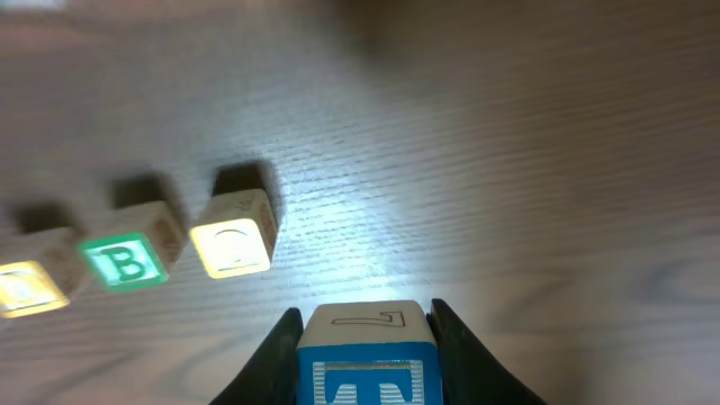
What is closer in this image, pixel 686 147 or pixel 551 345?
pixel 686 147

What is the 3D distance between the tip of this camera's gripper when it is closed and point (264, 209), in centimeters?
10.0

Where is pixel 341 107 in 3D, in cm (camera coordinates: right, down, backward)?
(-0.7, -4.3, -17.0)

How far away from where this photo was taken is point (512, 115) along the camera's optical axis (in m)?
0.18

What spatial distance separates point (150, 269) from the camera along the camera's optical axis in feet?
0.56

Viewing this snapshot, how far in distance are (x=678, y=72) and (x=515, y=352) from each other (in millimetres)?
194

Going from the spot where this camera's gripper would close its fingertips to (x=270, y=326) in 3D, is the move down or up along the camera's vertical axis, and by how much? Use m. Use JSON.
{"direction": "down", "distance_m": 0.046}

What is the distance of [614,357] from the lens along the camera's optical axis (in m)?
0.27

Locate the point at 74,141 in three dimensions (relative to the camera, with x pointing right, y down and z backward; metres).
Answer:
(-0.132, -0.028, -0.169)

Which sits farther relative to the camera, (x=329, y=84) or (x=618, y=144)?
(x=618, y=144)

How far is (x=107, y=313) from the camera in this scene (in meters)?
0.22

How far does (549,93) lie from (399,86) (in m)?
0.07

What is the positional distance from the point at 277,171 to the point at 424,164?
0.244ft

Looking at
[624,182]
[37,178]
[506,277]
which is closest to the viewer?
[37,178]

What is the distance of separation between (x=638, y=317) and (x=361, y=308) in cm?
25.7

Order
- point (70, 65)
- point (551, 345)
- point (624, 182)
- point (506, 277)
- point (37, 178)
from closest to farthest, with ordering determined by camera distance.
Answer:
point (70, 65), point (37, 178), point (624, 182), point (506, 277), point (551, 345)

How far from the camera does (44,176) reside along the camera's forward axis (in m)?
0.18

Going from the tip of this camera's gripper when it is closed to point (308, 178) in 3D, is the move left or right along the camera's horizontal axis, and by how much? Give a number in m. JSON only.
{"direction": "left", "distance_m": 0.024}

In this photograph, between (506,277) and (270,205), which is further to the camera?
(506,277)

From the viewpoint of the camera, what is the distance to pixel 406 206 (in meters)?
0.20

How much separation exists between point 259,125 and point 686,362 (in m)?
0.35

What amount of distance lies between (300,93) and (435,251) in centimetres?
11.5

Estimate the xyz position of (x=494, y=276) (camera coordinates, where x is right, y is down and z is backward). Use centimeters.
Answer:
(8.5, 4.6, -22.4)

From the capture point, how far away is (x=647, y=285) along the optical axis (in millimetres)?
235

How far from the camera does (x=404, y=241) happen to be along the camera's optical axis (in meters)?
0.21

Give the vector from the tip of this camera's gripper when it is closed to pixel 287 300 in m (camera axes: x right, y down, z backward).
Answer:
(-0.042, 0.026, -0.128)

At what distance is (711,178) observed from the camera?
0.20m
